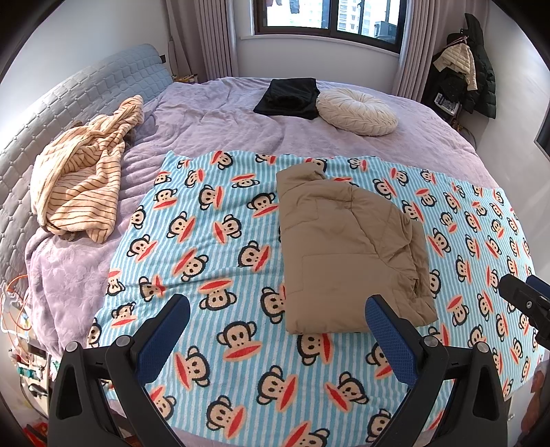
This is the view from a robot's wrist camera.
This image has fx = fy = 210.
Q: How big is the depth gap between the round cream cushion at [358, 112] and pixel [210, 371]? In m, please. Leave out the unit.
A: 0.360
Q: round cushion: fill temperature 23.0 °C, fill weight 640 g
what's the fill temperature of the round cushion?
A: The round cushion's fill temperature is 23.0 °C.
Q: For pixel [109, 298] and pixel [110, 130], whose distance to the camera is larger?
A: pixel [110, 130]
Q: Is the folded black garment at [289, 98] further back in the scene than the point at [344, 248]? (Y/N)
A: Y
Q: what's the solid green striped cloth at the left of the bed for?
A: It's not green, it's cream with brownish stripes.
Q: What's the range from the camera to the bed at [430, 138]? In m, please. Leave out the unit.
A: 0.768
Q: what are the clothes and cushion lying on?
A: They're on a bed in a bedroom with curtains and a window.
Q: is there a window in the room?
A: Yes, at the back.
